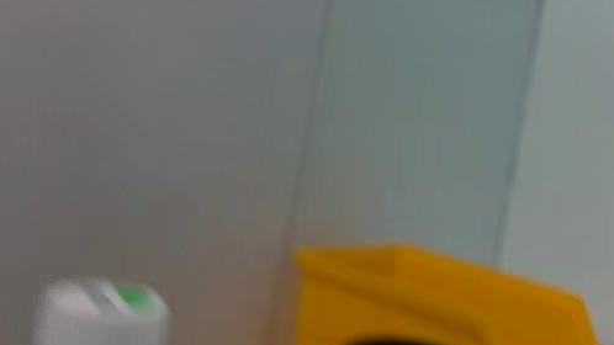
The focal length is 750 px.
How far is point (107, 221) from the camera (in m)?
0.486
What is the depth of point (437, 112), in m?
0.784
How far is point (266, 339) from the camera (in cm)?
62.3
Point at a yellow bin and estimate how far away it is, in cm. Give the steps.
Position in the image: (527, 329)
Edges: (297, 328), (592, 328)
Size in pixels = 592 - 297 = 295 px
Actual size ≈ 22.8 cm
Depth = focal length · actual size / size in pixels = 750 · 22.8 / 295 = 58.0 cm
